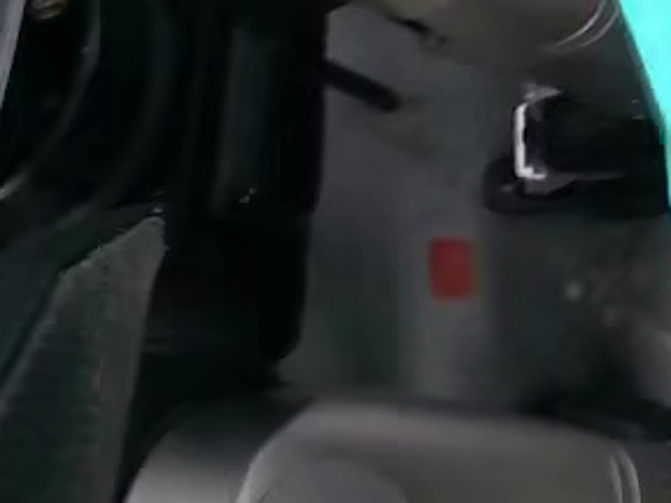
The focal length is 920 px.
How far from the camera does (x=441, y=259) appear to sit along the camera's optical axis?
2.859ft

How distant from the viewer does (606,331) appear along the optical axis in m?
0.80

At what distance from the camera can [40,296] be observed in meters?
0.08

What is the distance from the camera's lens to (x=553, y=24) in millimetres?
390

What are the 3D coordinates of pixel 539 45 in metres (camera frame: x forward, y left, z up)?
(0.404, -0.093, 0.094)

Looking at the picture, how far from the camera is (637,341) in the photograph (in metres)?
0.79

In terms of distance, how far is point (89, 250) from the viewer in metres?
0.09

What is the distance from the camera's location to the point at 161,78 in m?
0.23

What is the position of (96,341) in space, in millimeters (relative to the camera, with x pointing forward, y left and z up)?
(87, 22, -8)

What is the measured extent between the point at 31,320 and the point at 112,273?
0.66 inches

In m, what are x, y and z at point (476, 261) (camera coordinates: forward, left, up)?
(0.858, -0.134, -0.009)

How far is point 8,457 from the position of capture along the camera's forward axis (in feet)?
0.23

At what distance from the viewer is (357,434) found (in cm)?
26.2
